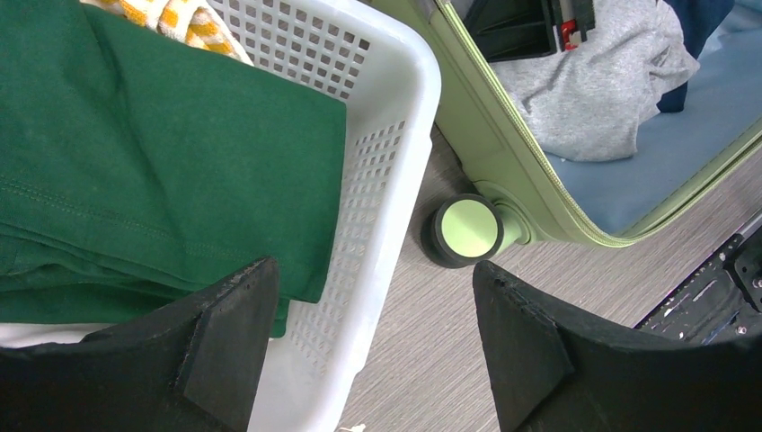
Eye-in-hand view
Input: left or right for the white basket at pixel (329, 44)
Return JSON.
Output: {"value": "left"}
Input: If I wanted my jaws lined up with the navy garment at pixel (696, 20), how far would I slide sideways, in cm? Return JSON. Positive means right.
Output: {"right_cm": 31.1}
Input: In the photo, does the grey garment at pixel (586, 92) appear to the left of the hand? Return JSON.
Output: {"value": false}
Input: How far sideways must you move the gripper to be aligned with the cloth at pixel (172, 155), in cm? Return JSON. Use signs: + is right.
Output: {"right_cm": -12.0}
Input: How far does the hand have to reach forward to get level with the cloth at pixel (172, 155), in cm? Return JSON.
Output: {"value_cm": 9.3}
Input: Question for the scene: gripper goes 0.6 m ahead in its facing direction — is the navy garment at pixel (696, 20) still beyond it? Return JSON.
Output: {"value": false}
